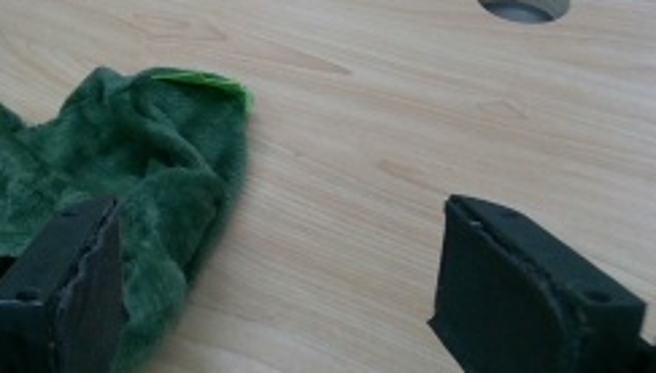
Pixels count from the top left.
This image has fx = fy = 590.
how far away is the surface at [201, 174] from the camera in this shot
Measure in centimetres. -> 20 centimetres
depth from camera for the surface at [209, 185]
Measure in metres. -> 0.21 metres
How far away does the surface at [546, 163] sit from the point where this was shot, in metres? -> 0.27 metres
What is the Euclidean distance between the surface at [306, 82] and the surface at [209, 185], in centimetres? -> 11 centimetres
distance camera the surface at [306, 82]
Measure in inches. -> 12 inches
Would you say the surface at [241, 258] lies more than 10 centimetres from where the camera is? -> yes
